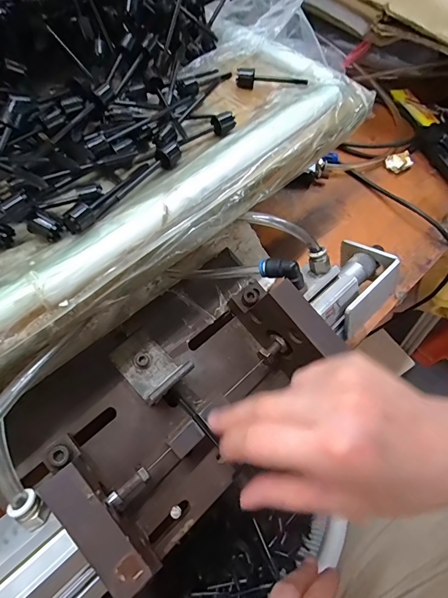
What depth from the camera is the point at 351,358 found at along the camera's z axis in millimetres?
201

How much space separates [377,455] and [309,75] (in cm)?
32.7

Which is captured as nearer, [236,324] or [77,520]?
[77,520]

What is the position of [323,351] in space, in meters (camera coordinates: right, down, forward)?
(0.067, 0.035, 0.244)

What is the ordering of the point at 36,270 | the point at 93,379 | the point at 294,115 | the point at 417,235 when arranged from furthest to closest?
the point at 417,235 → the point at 93,379 → the point at 294,115 → the point at 36,270

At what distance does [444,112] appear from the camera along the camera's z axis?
0.569 meters

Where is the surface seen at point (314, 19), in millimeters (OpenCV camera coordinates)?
(149, -461, 599)

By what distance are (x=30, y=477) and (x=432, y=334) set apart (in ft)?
3.698

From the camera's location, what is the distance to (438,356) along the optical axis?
108.5 centimetres

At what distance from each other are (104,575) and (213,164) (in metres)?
0.249

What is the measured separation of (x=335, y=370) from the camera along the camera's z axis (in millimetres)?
194

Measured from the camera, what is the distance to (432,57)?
1.763 feet

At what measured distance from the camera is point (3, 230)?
219 millimetres

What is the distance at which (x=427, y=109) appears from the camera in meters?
0.570

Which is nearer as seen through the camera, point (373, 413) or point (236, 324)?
point (373, 413)

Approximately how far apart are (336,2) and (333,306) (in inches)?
20.54

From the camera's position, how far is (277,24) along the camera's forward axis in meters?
0.337

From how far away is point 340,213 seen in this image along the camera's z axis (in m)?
0.450

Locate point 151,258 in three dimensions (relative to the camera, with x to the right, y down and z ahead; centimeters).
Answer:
(-4.6, -2.6, 23.0)

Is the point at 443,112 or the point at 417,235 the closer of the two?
the point at 417,235

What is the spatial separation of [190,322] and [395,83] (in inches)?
22.19

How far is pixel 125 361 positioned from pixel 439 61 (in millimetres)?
615

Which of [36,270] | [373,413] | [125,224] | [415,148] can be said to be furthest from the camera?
[415,148]
